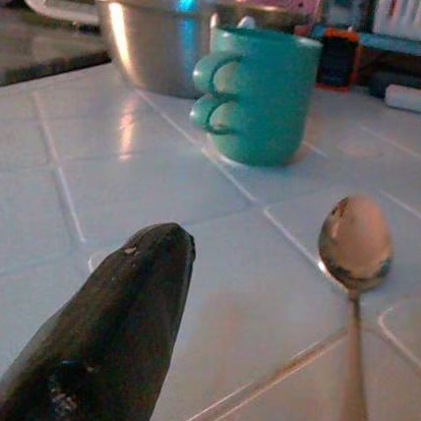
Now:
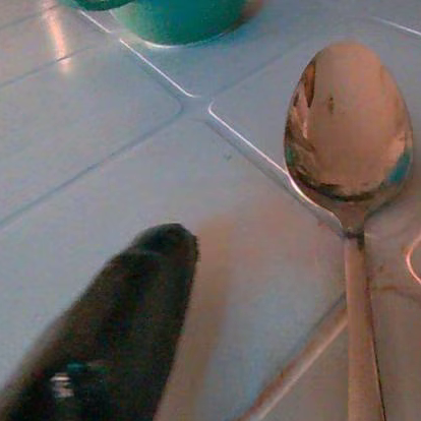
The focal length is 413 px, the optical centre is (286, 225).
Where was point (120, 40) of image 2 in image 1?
[202, 150]
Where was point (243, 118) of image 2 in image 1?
[288, 221]
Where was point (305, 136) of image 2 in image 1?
[333, 235]
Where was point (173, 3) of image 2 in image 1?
[254, 141]
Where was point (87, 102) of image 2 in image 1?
[182, 183]
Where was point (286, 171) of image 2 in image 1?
[316, 256]
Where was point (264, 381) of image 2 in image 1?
[296, 356]
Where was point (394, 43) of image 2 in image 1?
[386, 204]
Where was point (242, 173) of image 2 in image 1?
[286, 252]
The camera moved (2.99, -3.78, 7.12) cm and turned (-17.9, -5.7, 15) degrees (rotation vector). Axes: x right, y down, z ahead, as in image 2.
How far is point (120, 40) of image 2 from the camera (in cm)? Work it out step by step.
Same point in image 1: (202, 150)
Lens distortion: small
With the camera's turn undone = (202, 150) rotated by (17.9, 5.7, -15) degrees = (202, 30)
Parallax in x = 202 - 120 = 82 px
Pixels from centre = 202 - 286 = -84 px
Depth = (focal length * move right - pixels from centre * move ahead) / parallax = (413 * 2.99 - (-84) * 7.12) / 82 = (1234.87 - (-598.08)) / 82 = 1832.95 / 82 = 22.4 cm
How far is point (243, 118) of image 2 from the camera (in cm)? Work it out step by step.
Same point in image 1: (288, 221)
Lens distortion: small
With the camera's turn undone = (288, 221) rotated by (17.9, 5.7, -15) degrees = (312, 82)
Parallax in x = 312 - 243 = 69 px
Pixels from centre = 312 - 286 = 26 px
Depth = (focal length * move right - pixels from centre * move ahead) / parallax = (413 * 2.99 - 26 * 7.12) / 69 = (1234.87 - 185.12) / 69 = 1049.75 / 69 = 15.2 cm
